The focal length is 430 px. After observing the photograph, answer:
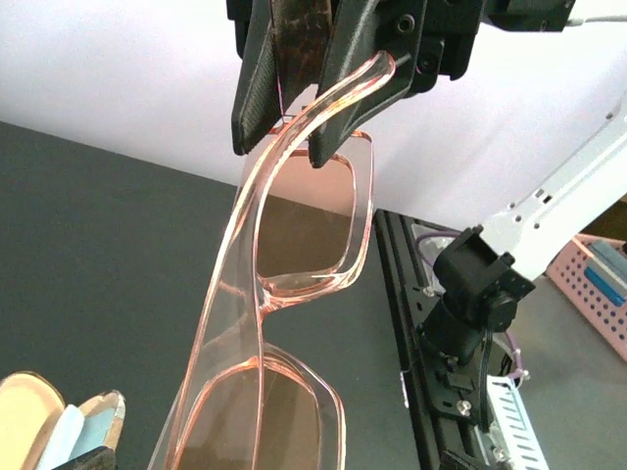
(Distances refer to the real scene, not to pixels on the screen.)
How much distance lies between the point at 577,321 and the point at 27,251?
75.9 centimetres

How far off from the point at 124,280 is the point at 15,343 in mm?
123

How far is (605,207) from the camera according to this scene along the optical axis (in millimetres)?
404

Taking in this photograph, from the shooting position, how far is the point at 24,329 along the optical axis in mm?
368

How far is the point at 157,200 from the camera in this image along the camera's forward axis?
594mm

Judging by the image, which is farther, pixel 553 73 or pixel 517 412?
pixel 553 73

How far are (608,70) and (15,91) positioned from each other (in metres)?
0.92

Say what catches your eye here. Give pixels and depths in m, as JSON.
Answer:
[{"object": "sunglasses", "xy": [291, 265], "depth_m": 0.122}, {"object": "open case", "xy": [21, 424], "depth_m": 0.275}, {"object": "light-blue cloth", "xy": [72, 437], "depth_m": 0.287}]

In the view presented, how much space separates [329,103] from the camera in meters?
0.11

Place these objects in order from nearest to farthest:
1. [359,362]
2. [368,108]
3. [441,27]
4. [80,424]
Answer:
[368,108] → [441,27] → [80,424] → [359,362]

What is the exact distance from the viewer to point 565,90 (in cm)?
67.8

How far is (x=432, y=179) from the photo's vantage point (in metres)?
0.76

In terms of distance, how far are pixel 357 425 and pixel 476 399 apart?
0.15m

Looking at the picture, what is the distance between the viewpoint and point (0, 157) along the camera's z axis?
0.56m

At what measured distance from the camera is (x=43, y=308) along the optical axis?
0.39 metres

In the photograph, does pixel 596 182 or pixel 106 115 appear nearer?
pixel 596 182

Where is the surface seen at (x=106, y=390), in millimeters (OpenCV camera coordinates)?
(-177, 133, 348)

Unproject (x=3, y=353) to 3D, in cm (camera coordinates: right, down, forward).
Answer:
(-26.7, 10.3, 34.2)
